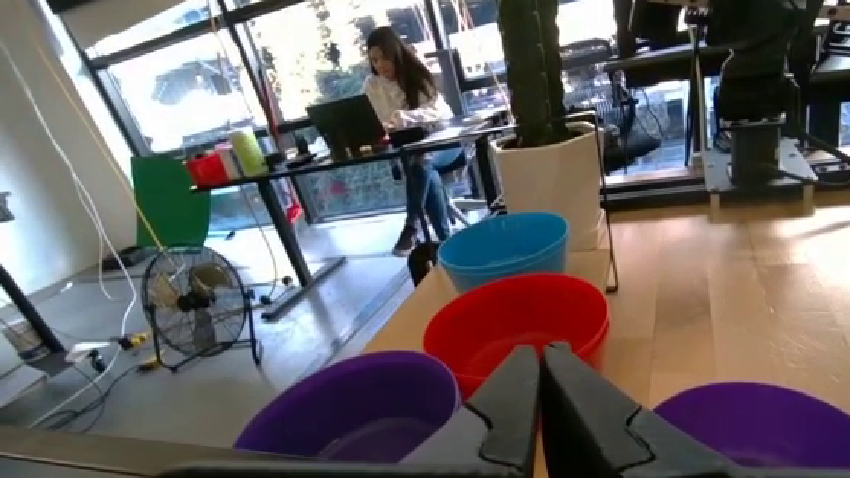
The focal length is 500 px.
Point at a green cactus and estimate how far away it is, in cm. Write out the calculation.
Position in the image: (537, 135)
Edges: (507, 73), (561, 69)
Span in the image = sqrt((561 - 507)**2 + (73 - 69)**2) = 54 px
True span ~ 6.2 cm
Distance from the camera = focal length * true span / span in the image = 500 * 6.2 / 54 = 57.4 cm
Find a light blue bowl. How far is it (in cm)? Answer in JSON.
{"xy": [513, 245], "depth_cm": 48.2}
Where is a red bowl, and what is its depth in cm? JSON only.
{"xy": [540, 309], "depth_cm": 37.6}
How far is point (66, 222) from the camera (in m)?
3.77
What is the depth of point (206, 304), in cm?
241.4
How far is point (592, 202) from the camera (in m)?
0.58
